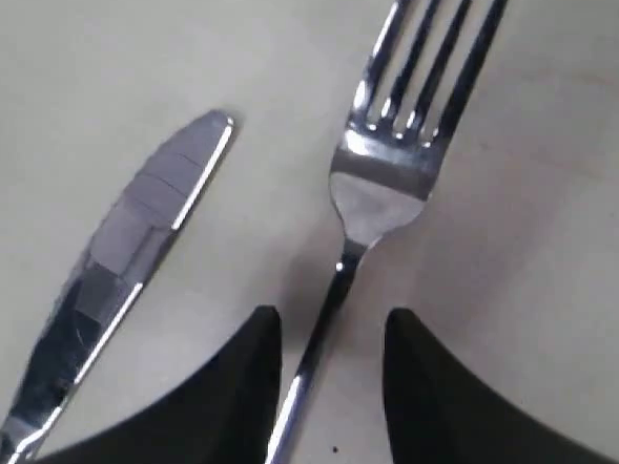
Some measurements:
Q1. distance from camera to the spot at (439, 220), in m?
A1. Approx. 0.127 meters

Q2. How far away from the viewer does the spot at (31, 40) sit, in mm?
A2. Approx. 134 millimeters

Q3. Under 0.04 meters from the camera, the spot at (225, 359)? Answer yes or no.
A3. No

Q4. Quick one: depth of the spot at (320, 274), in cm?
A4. Approx. 13.2 centimeters

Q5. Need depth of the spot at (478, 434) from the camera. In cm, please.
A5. Approx. 6.9 centimeters

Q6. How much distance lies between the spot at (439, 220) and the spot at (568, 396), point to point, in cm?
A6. Approx. 5.4 centimeters

